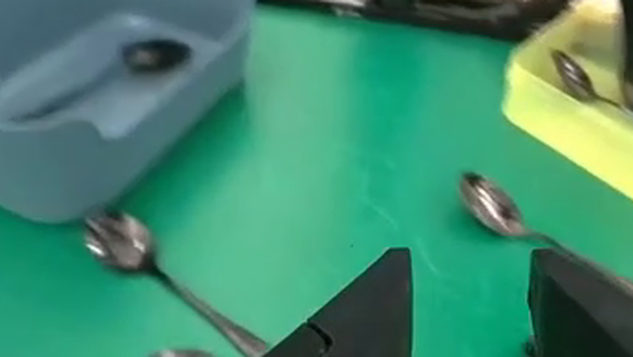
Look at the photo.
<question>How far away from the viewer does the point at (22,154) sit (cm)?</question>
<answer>37.9 centimeters.</answer>
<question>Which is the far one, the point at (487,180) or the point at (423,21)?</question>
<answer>The point at (423,21).</answer>
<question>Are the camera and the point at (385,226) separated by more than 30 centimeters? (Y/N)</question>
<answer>Y.</answer>
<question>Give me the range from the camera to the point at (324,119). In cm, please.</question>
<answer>54.6 centimeters.</answer>
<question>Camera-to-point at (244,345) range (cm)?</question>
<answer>40.0 centimeters.</answer>
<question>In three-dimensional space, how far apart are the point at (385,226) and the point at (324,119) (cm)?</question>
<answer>12.7 centimeters.</answer>
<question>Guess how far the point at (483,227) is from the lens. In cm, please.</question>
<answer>47.3 centimeters.</answer>
